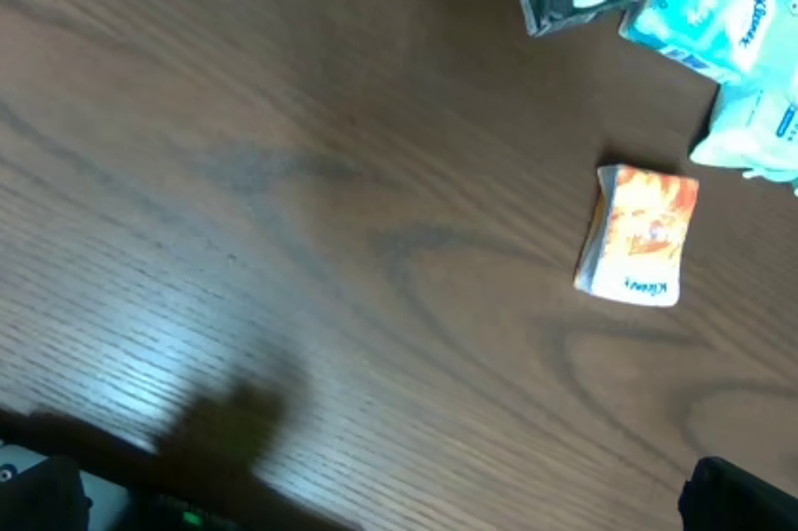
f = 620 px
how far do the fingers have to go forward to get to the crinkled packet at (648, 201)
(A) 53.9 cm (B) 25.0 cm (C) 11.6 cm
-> (B) 25.0 cm
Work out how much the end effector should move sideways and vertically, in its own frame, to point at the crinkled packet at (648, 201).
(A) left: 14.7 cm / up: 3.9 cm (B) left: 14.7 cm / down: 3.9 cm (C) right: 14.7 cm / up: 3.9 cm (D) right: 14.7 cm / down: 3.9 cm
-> (D) right: 14.7 cm / down: 3.9 cm
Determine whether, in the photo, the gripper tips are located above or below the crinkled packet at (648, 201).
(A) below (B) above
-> (A) below
